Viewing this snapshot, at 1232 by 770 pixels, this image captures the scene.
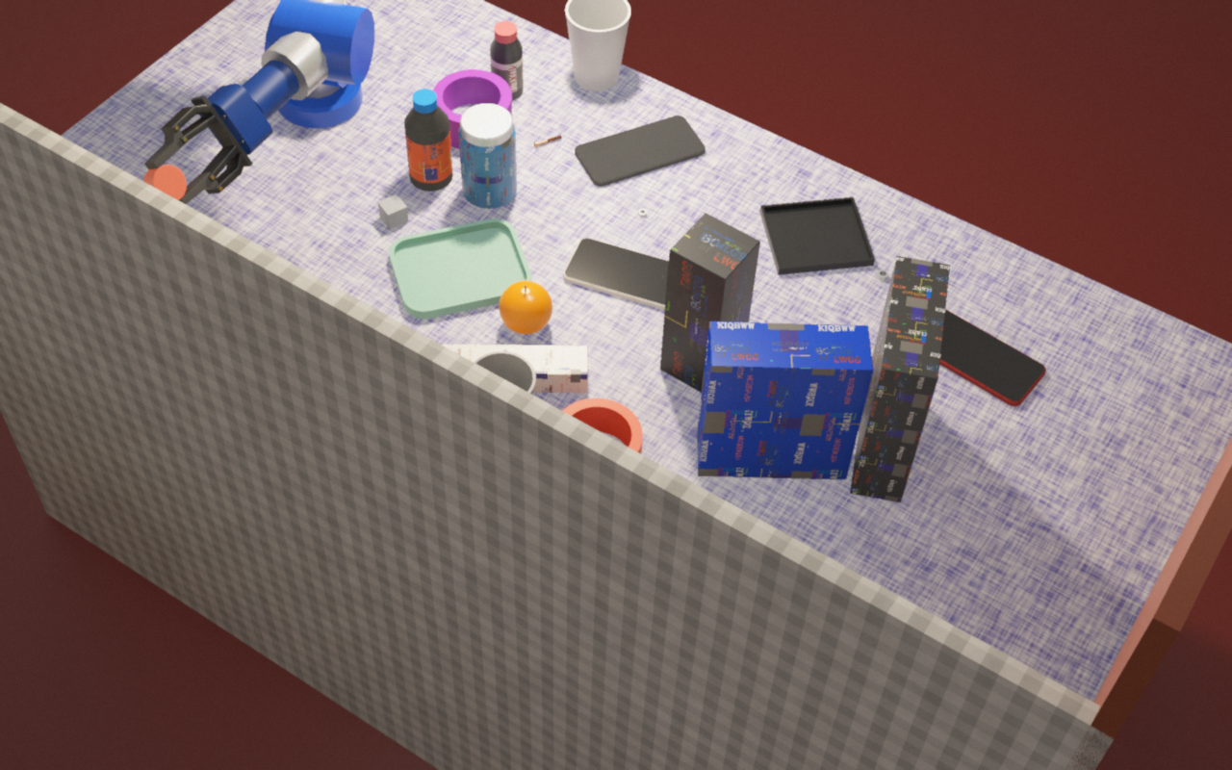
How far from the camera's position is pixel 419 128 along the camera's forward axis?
197.8 cm

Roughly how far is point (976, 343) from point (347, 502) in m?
0.759

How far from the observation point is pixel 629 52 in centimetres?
317.3

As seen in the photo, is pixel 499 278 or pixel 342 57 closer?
pixel 342 57

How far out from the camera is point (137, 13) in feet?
10.502

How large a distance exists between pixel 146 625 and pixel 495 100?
3.040 feet

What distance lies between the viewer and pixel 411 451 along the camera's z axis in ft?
5.308

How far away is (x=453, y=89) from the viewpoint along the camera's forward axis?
2.125 m

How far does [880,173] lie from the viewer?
298.3 cm

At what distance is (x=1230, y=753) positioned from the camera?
2283mm

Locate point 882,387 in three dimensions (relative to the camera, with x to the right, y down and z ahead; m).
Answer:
(0.270, 0.002, 1.632)

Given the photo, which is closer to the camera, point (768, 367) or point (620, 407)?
point (768, 367)

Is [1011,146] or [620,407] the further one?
[1011,146]

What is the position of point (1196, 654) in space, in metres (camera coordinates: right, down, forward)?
(0.858, 0.398, 2.380)

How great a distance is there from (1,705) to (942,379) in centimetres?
138.6

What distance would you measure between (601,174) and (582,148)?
0.053m

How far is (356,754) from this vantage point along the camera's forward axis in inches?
88.34
